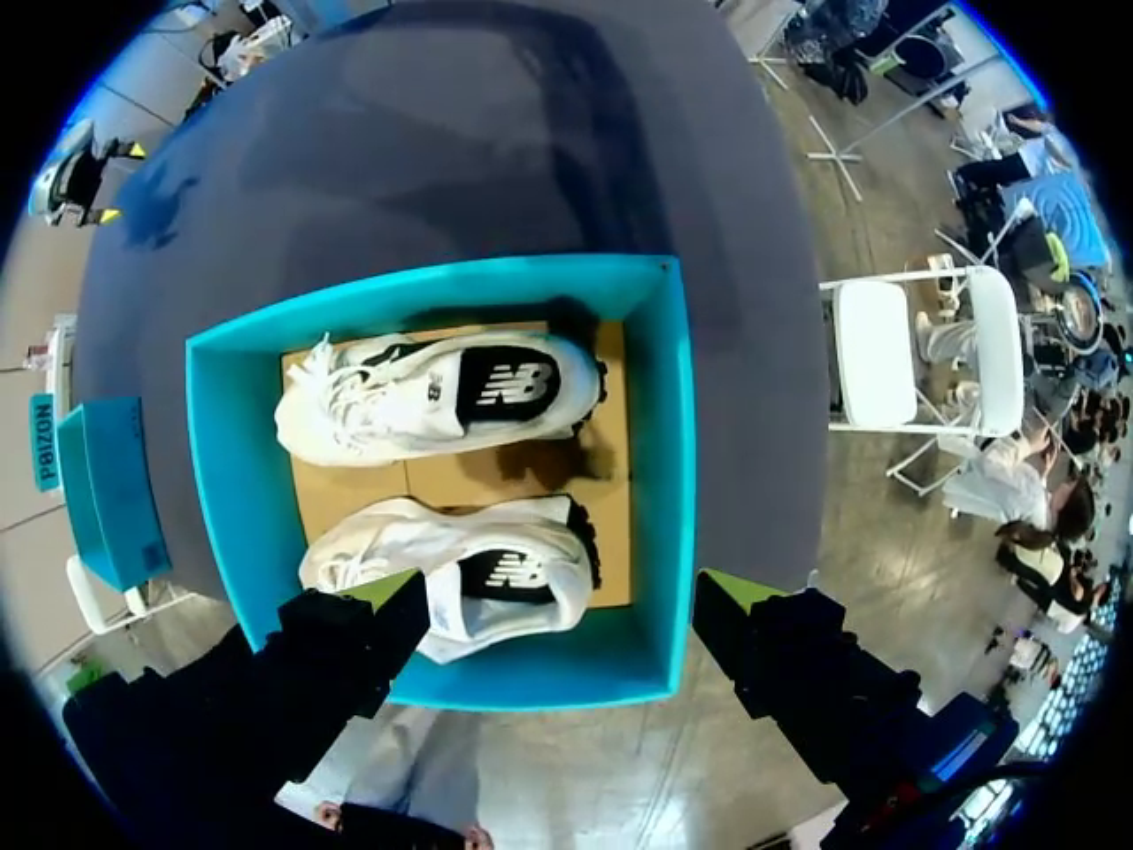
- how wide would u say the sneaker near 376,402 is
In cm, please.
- Around 7.3 cm.
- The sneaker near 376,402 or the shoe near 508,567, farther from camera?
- The shoe.
